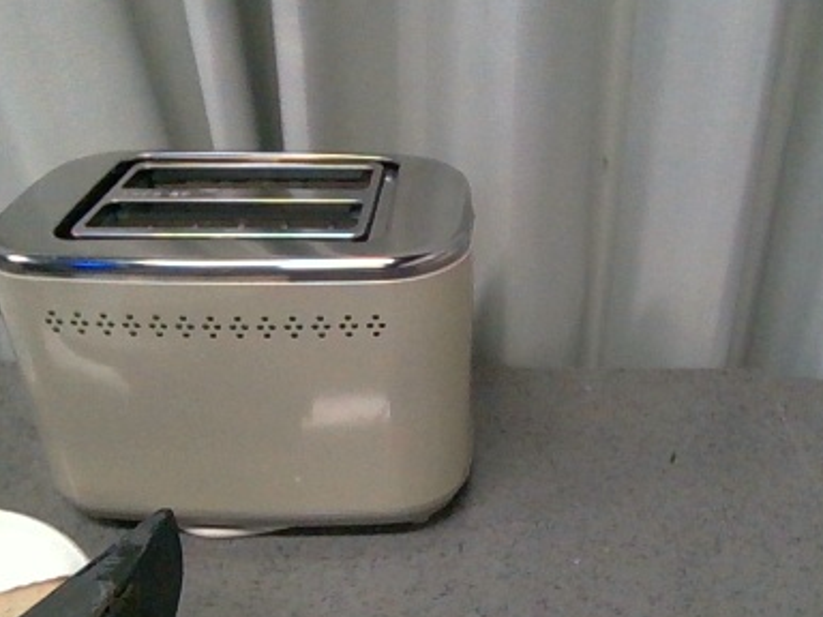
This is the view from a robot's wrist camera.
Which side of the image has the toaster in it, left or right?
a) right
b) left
b) left
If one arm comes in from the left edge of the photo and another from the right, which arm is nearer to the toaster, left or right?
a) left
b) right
a) left
